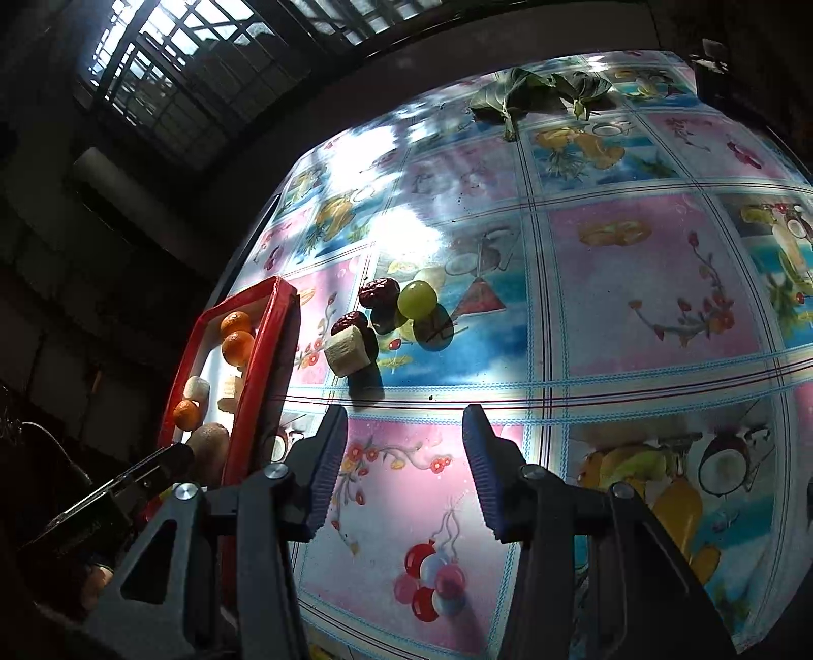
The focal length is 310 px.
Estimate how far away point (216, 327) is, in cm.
37.3
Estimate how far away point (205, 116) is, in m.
1.175
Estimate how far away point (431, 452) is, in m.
0.158
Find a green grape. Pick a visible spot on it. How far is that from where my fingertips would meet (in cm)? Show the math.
Where the fingertips would meet: at (405, 420), depth ≈ 12.9 cm
Green grape: at (419, 299), depth ≈ 19.4 cm
Ahead = object depth − fingertip depth = 19.4 − 12.9 = 6.5 cm
Right of the fingertips ≈ 0.9 cm
Down from the fingertips ≈ -5.9 cm
Distance = √(ahead² + right² + down²) = √(6.5² + 0.9² + (-5.9)²) = 8.8 cm
